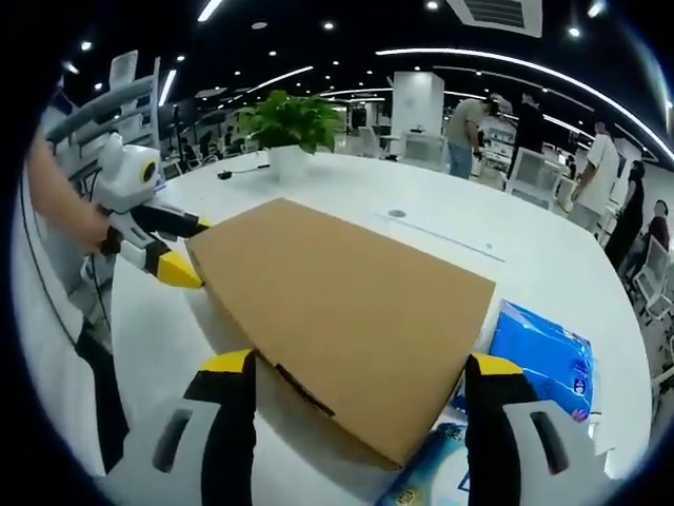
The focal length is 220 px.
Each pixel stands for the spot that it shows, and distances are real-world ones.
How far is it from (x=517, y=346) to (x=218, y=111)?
7.288 metres

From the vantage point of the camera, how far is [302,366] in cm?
9.6

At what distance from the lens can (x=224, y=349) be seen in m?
0.197

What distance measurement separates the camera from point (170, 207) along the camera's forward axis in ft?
0.679

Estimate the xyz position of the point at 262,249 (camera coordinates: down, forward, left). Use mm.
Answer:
(-7, 181, 78)

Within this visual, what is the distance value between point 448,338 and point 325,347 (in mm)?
65

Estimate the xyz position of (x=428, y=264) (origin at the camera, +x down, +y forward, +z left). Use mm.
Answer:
(5, 160, -56)

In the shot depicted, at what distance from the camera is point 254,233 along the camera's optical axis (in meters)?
0.204

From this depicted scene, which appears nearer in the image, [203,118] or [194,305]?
[194,305]

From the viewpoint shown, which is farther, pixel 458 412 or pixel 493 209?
pixel 493 209

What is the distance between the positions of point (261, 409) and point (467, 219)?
535 millimetres

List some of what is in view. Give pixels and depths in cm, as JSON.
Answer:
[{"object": "box", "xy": [337, 302], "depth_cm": 13.1}]

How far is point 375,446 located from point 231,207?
2.039ft

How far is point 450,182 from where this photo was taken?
77.2cm

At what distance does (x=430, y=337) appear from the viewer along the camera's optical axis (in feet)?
0.356

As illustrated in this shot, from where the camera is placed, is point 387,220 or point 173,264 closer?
point 173,264

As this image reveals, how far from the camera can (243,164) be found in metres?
1.098

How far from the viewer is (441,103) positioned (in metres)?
4.477
